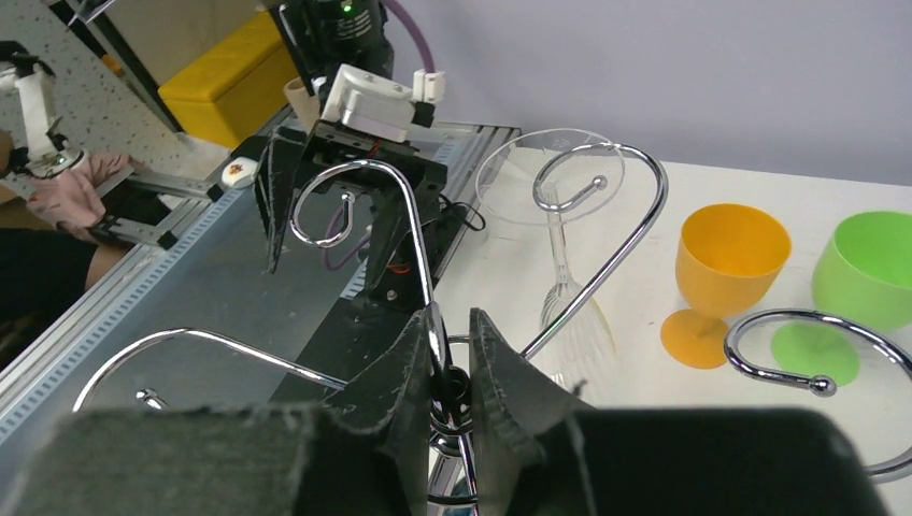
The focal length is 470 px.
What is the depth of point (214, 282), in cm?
73.1
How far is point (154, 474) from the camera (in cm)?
3.0
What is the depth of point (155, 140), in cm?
242.8
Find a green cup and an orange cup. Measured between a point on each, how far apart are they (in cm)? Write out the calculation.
Green cup: at (882, 303), depth ≈ 35.6 cm
Orange cup: at (736, 242), depth ≈ 42.9 cm
Difference across the image ≈ 8.5 cm
Depth difference = 42.9 − 35.6 = 7.3 cm
Total distance = √(difference across the image² + depth difference²) = √(8.5² + 7.3²) = 11.2 cm
